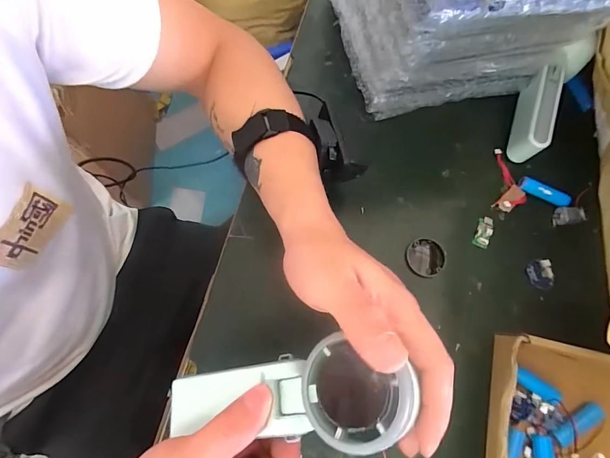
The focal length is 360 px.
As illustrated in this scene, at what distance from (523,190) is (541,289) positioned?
10.4 cm

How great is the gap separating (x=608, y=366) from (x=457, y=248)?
0.517 feet

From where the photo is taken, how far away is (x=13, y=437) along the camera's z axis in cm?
40.9

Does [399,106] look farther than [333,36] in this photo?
No

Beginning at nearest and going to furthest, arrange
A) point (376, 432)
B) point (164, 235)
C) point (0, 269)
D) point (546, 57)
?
point (376, 432)
point (0, 269)
point (546, 57)
point (164, 235)

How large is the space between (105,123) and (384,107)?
3.467 ft

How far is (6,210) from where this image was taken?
0.788 feet

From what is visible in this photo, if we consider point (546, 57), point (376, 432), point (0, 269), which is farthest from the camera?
point (546, 57)

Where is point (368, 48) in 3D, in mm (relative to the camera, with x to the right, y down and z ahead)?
(66, -188, 373)

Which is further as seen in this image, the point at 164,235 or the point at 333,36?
the point at 164,235

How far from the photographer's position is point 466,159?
38.6 centimetres

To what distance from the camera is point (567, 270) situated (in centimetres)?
35.5

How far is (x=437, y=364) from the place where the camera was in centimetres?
18.7

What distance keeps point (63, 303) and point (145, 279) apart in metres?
0.21

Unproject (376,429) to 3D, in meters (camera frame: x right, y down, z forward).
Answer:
(0.034, 0.096, 0.172)

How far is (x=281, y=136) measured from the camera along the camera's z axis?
0.943ft

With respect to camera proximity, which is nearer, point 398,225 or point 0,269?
point 0,269

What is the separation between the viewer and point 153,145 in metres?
1.17

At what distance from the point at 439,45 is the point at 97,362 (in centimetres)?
56.4

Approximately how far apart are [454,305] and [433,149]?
0.545 ft

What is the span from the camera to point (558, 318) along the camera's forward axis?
0.34 m

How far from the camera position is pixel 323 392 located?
0.19m

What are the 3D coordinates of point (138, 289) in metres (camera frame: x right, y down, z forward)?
(-0.258, 0.093, 0.551)
